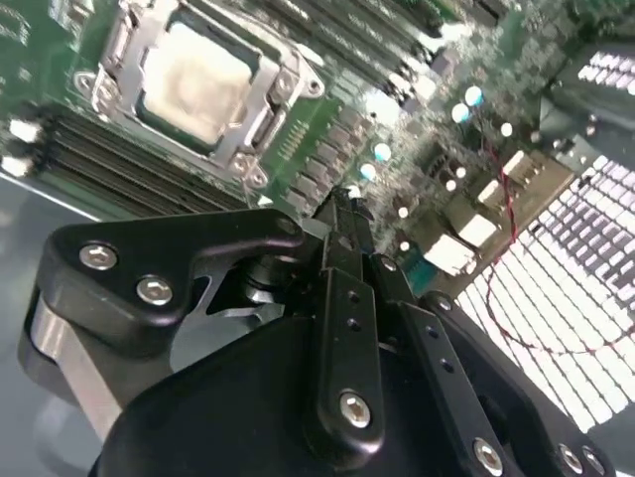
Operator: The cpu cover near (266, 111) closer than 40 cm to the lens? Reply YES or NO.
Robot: YES
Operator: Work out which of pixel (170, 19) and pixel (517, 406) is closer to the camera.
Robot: Looks like pixel (517, 406).
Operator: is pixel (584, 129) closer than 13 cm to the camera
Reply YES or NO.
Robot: NO
